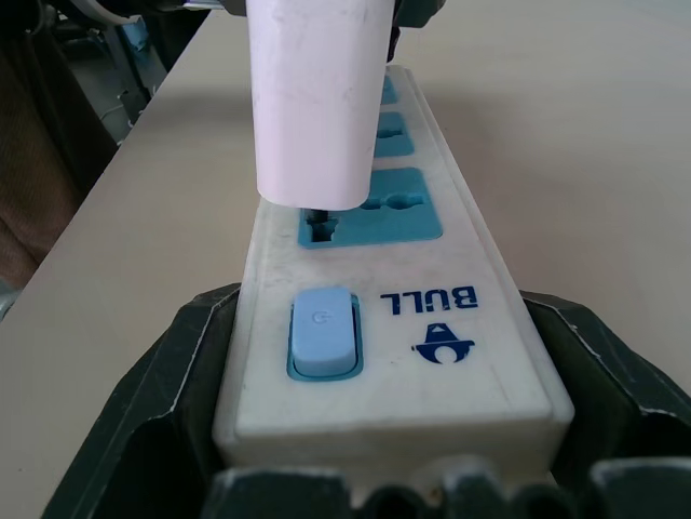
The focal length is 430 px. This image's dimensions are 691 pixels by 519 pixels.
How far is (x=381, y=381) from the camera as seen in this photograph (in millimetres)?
67

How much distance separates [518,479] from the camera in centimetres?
7.0

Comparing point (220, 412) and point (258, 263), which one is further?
point (258, 263)

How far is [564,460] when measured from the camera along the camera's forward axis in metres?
0.07

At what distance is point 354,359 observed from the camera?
0.07 meters

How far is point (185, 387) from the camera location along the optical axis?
6.0 centimetres

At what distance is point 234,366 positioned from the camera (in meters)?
0.07

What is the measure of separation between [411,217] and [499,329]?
3.5cm

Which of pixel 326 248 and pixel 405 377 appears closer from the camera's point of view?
pixel 405 377

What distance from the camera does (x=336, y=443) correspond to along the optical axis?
0.209 ft

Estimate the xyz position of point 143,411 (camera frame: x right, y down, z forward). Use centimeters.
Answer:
(-2.7, 2.1, 5.7)

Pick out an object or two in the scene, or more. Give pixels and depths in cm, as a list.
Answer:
- switch (321, 330): 7.1 cm
- charger (314, 96): 7.3 cm

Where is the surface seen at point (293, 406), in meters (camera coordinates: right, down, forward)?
(-0.007, 0.022, 0.065)

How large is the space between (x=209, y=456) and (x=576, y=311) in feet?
0.21

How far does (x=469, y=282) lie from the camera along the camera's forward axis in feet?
0.27
